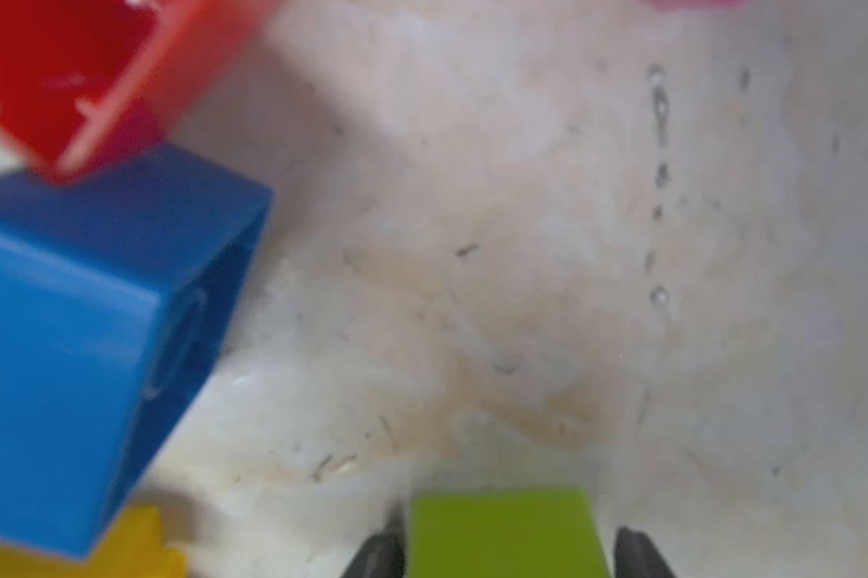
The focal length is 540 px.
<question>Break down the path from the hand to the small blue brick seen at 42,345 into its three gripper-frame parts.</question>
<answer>left by 1.6 inches; up by 2.3 inches; back by 1.0 inches</answer>
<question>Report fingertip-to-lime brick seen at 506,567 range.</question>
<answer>0.6 inches</answer>
